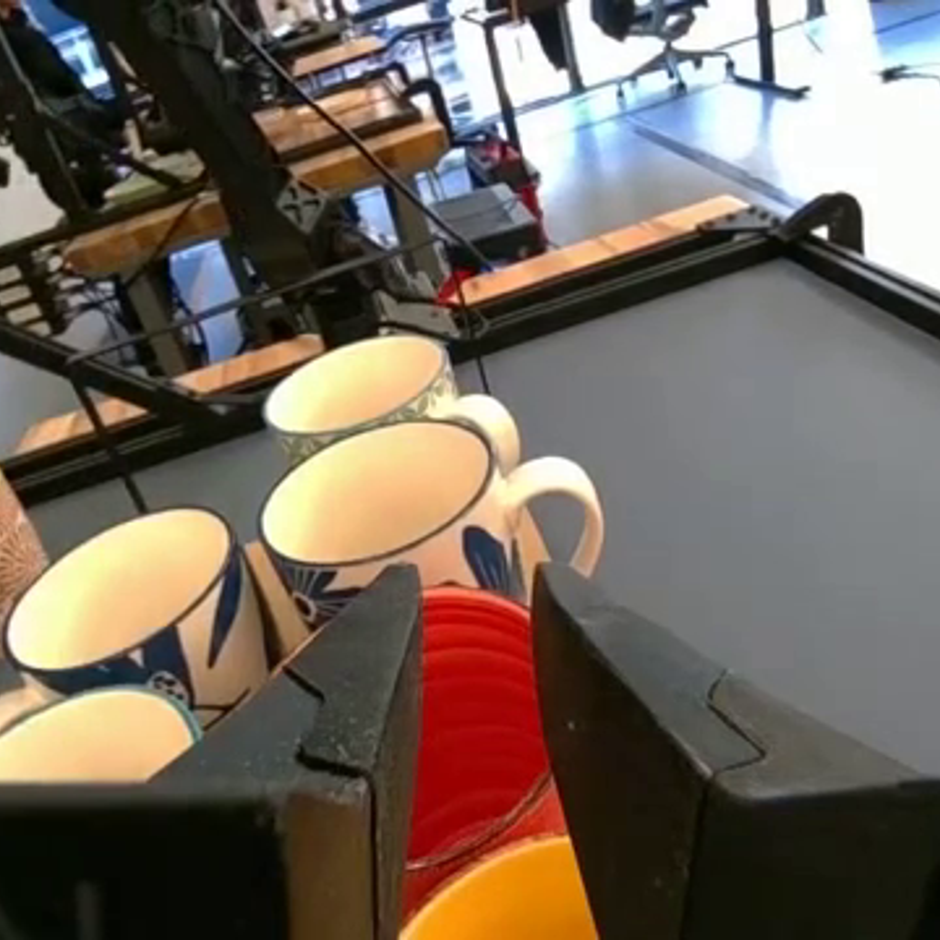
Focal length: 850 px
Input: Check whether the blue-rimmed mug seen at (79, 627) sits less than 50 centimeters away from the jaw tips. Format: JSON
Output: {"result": true}
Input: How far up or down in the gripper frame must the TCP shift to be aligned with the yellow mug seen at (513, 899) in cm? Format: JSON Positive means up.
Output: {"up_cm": -9.0}
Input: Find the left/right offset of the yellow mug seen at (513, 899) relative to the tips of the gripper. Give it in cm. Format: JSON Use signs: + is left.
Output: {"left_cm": -0.9}
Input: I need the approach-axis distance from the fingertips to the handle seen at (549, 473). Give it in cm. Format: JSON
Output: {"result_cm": 18.0}
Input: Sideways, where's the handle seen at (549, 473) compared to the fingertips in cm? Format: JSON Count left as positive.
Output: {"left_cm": -3.5}
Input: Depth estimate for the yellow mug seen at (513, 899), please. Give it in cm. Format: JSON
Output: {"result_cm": 17.5}
